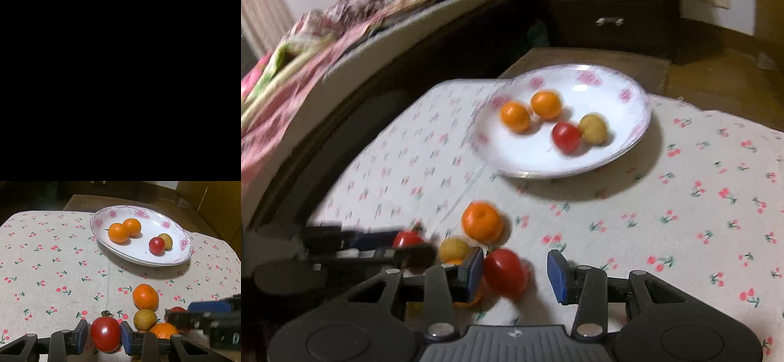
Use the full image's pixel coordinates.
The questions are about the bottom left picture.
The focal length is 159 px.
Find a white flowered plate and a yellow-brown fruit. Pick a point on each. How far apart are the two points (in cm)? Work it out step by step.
White flowered plate: at (179, 243), depth ≈ 27.0 cm
Yellow-brown fruit: at (145, 319), depth ≈ 16.3 cm
Offset across the image ≈ 15.6 cm
Depth offset = 27.0 - 16.3 = 10.7 cm
Straight-line distance = √(offset across the image² + depth offset²) = √(15.6² + 10.7²) = 18.9 cm
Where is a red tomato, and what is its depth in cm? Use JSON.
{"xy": [106, 334], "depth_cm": 13.5}
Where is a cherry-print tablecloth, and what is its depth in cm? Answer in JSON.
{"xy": [42, 276], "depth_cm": 20.6}
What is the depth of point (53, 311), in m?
0.178
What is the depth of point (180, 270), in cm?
25.1
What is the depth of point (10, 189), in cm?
36.1
